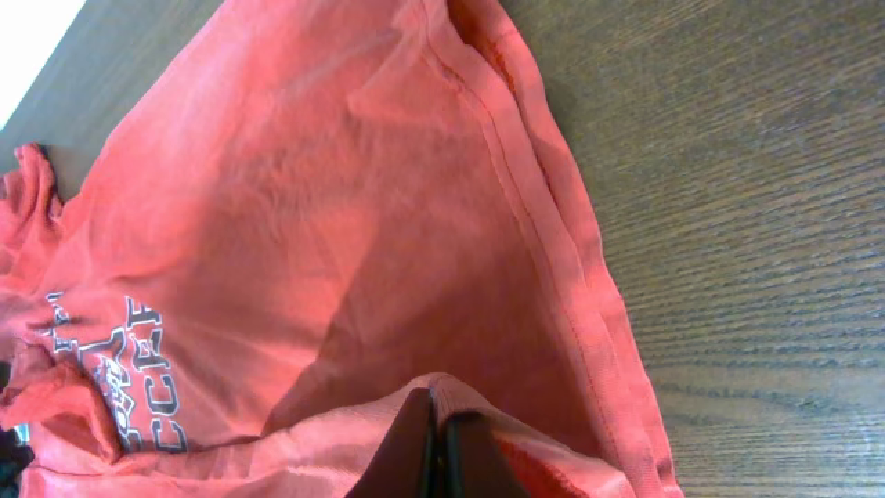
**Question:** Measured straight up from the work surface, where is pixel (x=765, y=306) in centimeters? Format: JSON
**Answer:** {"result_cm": 0.0}

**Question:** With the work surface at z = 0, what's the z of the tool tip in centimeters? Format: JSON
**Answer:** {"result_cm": 9.9}

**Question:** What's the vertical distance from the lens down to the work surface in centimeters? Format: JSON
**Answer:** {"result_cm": 17.8}

